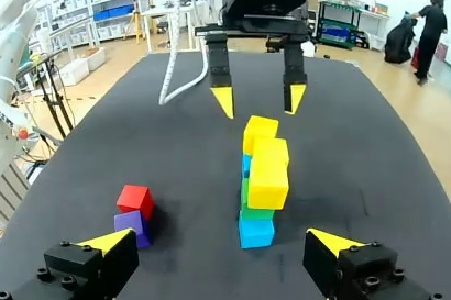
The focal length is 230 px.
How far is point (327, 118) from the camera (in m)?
0.40
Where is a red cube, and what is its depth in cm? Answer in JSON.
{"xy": [135, 198], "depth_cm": 23.6}
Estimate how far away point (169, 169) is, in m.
0.31
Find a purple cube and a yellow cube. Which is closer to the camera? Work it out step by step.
Purple cube: pixel (130, 220), depth ≈ 21.4 cm
Yellow cube: pixel (267, 176), depth ≈ 18.1 cm
Comparison: 18.1 < 21.4
Closer: yellow cube
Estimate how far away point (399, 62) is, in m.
3.00
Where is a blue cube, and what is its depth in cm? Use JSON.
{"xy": [255, 231], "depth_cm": 20.9}
